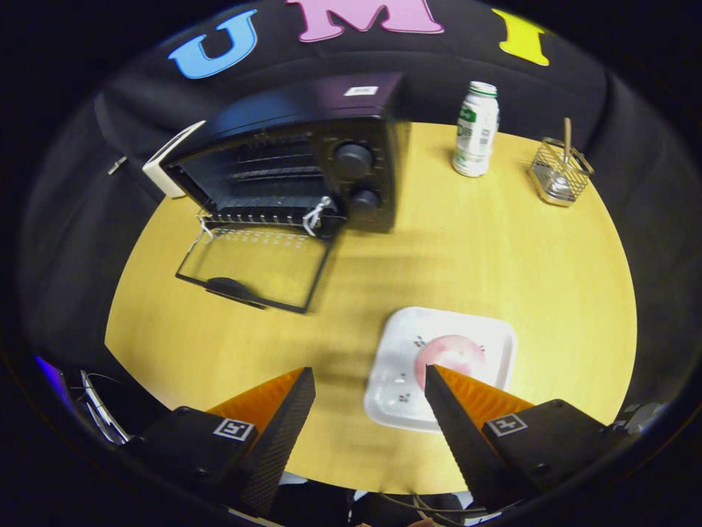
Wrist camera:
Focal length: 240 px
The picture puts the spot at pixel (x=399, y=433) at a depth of 0.190 meters.
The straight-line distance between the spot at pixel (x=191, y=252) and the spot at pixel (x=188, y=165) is 0.198 meters.
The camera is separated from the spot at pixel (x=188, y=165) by 0.288 meters.
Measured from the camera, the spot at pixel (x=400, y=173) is 0.253 meters away.
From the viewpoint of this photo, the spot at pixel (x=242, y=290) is 0.299 meters away.
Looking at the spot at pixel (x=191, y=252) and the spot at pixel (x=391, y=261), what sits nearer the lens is the spot at pixel (x=391, y=261).
